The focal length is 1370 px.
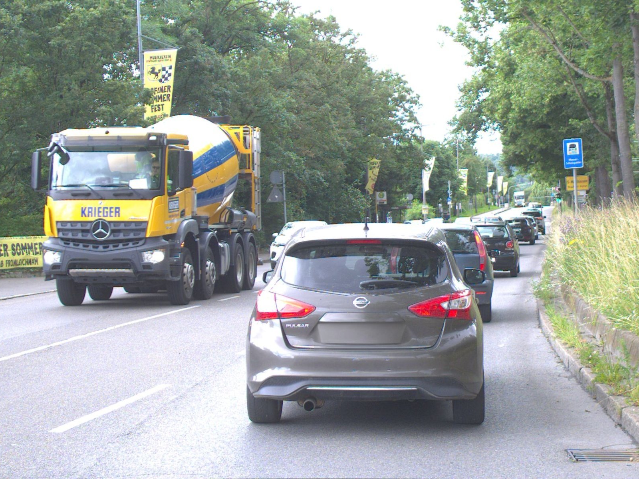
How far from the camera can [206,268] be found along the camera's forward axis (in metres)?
25.5

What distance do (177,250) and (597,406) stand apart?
13.7 meters

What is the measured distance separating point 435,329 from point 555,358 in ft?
20.3

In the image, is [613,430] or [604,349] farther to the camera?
[604,349]

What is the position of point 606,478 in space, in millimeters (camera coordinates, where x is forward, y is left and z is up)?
(8256, -1727, -1429)

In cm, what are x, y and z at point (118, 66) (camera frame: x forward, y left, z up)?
(4591, 675, 576)

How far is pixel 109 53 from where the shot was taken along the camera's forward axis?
4339cm

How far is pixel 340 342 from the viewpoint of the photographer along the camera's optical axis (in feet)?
31.3

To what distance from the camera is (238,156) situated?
2908cm

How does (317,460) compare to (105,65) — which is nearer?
(317,460)

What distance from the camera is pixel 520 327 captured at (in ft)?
64.0

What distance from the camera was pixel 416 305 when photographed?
9.48 m

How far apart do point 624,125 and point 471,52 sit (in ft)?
25.4

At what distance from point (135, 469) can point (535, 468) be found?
2.53 metres

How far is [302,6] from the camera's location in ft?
254

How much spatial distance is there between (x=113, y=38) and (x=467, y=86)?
2930 cm

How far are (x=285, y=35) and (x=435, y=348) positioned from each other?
61.5 m

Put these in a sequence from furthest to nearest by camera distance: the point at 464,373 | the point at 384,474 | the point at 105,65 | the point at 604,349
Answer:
the point at 105,65 → the point at 604,349 → the point at 464,373 → the point at 384,474

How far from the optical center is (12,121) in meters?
45.9

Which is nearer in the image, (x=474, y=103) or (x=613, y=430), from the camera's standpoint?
(x=613, y=430)

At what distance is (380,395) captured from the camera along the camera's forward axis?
30.8 feet

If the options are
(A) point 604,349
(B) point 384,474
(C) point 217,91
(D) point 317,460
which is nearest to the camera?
(B) point 384,474

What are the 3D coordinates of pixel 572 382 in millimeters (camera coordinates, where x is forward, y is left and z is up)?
(13194, -2438, -1365)
